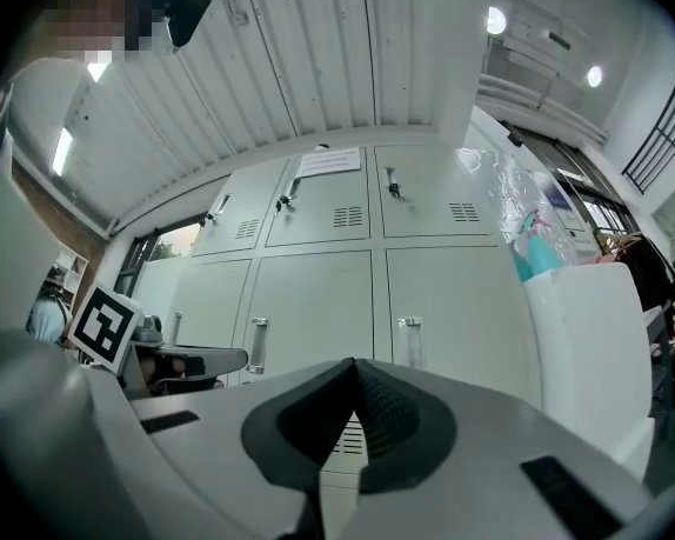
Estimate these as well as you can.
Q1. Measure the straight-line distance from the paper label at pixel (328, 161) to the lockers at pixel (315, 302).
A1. about 488 millimetres

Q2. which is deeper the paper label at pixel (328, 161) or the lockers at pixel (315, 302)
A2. the paper label

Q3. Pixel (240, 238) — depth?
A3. about 477 millimetres

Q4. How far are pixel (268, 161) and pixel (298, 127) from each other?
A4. about 1152 millimetres

